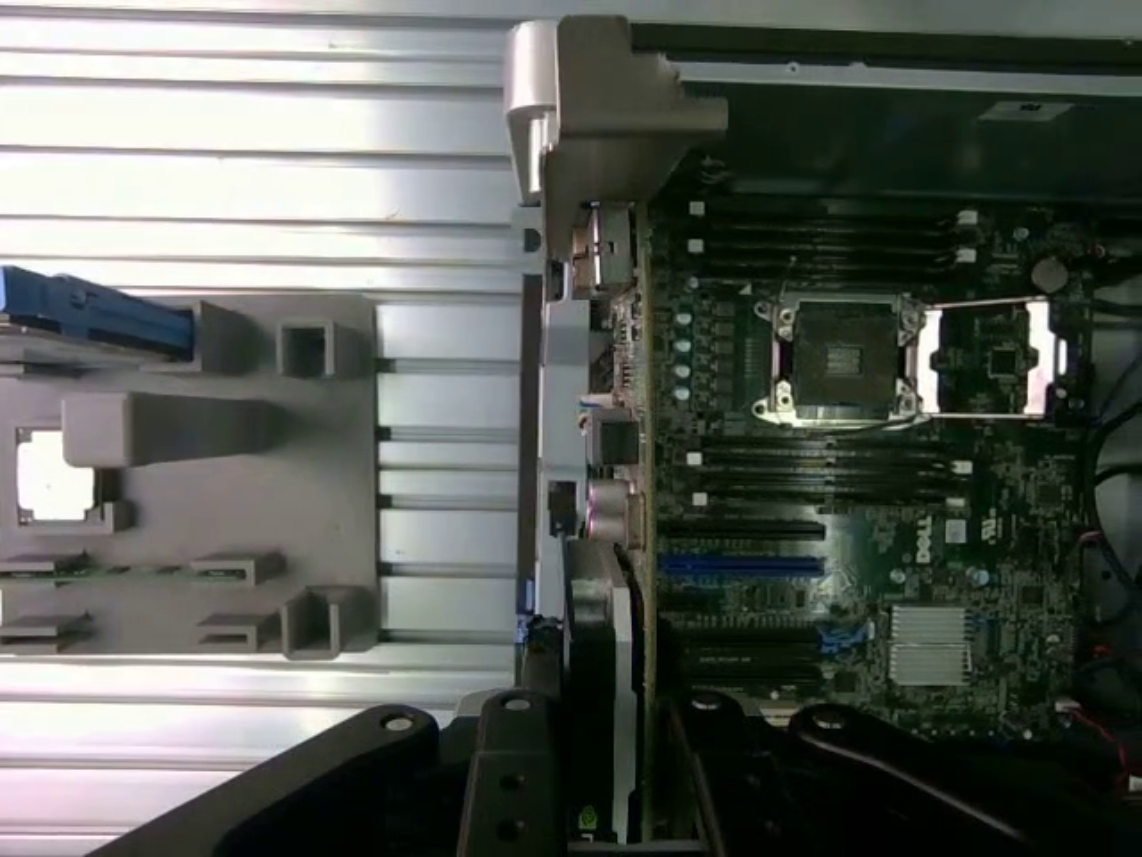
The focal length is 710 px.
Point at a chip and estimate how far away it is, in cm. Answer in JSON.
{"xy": [54, 479], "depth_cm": 38.7}
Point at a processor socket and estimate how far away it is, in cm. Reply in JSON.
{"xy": [839, 357], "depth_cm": 39.0}
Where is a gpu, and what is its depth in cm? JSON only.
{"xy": [598, 663], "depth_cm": 12.1}
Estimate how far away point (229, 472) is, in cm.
40.5
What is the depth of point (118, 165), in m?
0.407
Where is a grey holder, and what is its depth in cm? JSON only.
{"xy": [234, 484], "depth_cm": 40.5}
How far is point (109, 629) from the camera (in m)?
0.404
